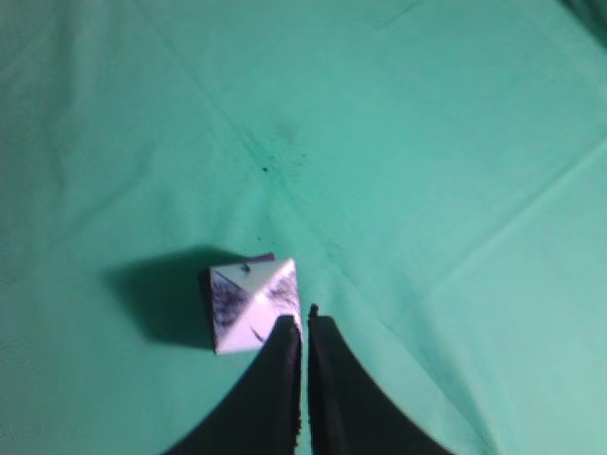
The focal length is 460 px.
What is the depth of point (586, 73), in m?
0.496
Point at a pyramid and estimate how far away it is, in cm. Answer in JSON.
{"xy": [248, 301], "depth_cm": 32.7}
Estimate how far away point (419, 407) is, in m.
0.397
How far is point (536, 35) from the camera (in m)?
0.501
